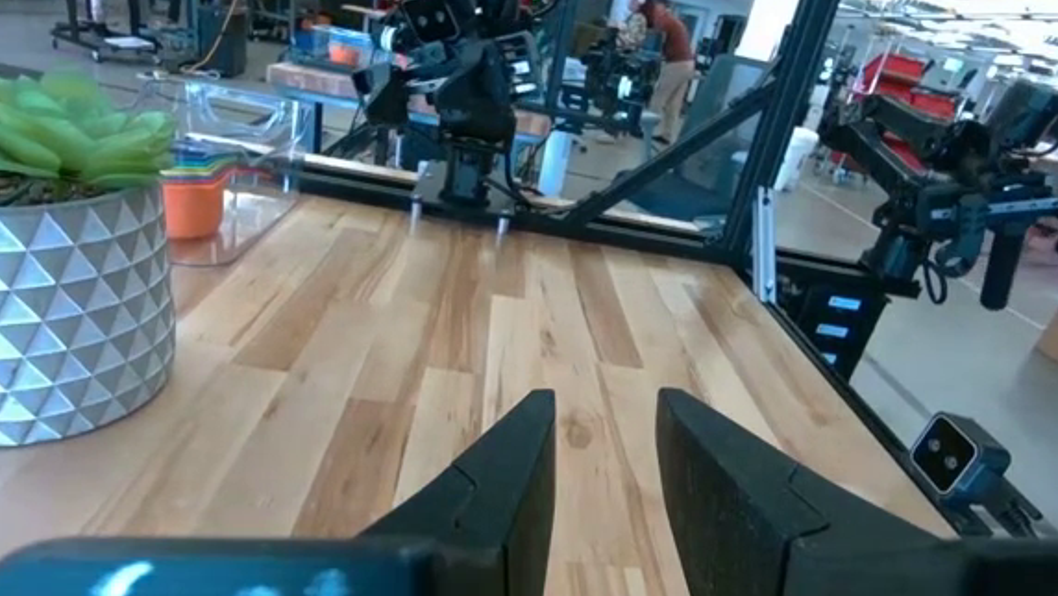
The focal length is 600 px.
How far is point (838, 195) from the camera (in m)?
4.237
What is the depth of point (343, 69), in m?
1.840
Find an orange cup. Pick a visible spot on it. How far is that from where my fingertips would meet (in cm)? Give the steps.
Where the fingertips would meet: at (614, 419), depth ≈ 11.0 cm
Orange cup: at (191, 198), depth ≈ 52.6 cm
Ahead = object depth - fingertip depth = 52.6 - 11.0 = 41.6 cm
Right of the fingertips ≈ -33.5 cm
Down from the fingertips ≈ -12.1 cm
Straight-line distance = sqrt(ahead^2 + right^2 + down^2) = sqrt(41.6^2 + (-33.5)^2 + (-12.1)^2) = 54.8 cm
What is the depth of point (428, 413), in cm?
39.2
